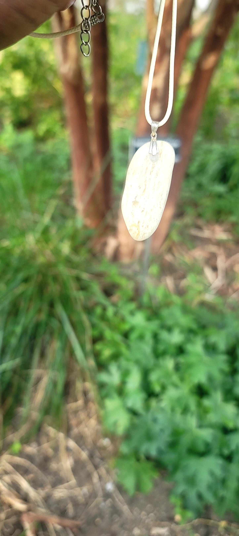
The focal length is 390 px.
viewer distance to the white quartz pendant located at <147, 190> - 17.4 cm
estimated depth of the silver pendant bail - 17.0 cm
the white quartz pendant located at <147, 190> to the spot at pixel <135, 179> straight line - 0.7 cm
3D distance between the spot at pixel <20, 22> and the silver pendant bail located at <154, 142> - 7.0 cm
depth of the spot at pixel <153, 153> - 17.2 cm
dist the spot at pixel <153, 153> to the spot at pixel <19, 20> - 7.4 cm
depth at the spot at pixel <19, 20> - 15.2 cm
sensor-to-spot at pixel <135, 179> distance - 17.4 cm
